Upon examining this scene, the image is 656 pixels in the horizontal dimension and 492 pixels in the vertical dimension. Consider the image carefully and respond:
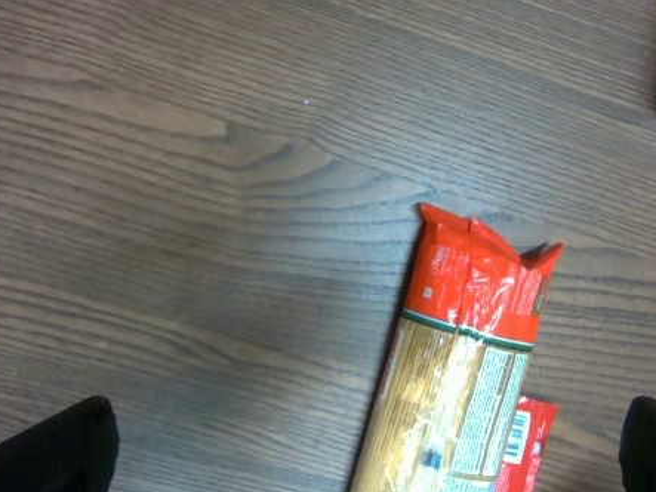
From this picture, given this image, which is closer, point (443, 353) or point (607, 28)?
point (443, 353)

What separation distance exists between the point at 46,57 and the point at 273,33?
0.429ft

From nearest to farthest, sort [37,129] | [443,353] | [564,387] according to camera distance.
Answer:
1. [443,353]
2. [37,129]
3. [564,387]

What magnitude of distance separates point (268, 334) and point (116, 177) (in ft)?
0.424

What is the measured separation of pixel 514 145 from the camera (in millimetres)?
307

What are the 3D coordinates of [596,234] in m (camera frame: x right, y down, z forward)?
(0.180, -0.007, 0.311)

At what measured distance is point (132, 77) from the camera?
29.2 centimetres

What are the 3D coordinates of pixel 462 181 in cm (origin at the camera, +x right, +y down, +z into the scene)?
(8.7, -4.1, 30.5)

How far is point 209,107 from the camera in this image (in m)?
0.295

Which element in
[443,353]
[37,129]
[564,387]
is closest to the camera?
[443,353]

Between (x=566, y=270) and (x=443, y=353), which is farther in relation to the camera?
(x=566, y=270)

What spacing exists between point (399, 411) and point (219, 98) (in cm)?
21.4

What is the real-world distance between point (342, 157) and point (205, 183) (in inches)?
3.33

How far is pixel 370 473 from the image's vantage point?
27.9 cm

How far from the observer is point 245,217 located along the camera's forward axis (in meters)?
0.296

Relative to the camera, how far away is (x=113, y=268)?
0.955ft

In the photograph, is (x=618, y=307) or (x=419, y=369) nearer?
(x=419, y=369)

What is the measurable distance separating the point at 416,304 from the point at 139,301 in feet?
0.536

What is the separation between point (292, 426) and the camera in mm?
297

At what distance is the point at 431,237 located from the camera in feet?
0.931

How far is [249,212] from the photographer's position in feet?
0.971

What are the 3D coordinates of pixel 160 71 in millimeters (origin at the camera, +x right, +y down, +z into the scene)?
(-99, -103, 293)

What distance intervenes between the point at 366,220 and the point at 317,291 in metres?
0.054
